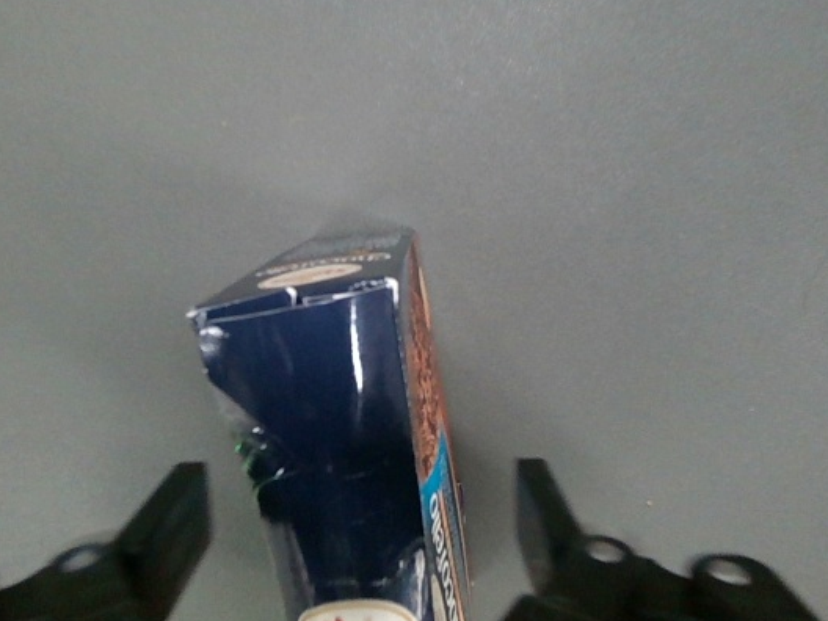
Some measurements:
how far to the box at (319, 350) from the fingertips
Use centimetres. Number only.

6.0

